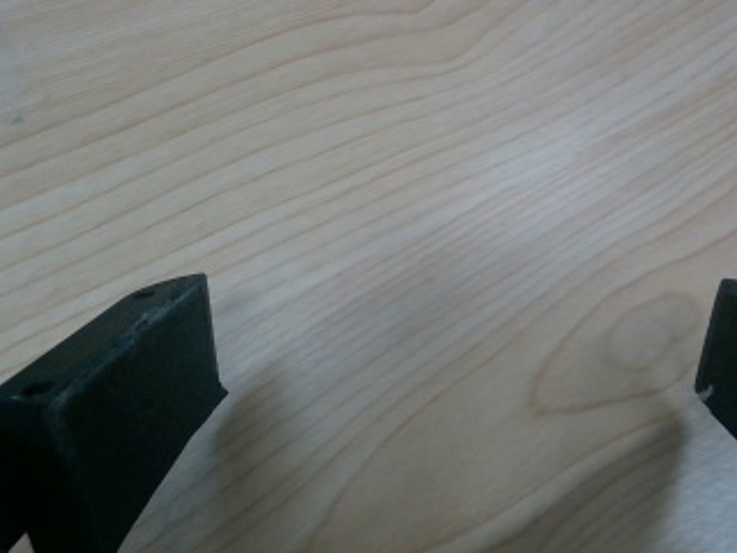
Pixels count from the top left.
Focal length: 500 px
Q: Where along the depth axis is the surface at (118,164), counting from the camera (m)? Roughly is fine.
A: roughly 0.14m
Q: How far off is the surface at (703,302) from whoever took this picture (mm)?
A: roughly 105mm
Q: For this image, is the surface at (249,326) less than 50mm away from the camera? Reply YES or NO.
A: NO
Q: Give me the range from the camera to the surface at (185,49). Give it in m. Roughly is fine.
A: roughly 0.16m
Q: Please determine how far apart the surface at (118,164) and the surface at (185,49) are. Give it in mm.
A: roughly 46mm
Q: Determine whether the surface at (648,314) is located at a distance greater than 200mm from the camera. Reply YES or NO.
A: NO
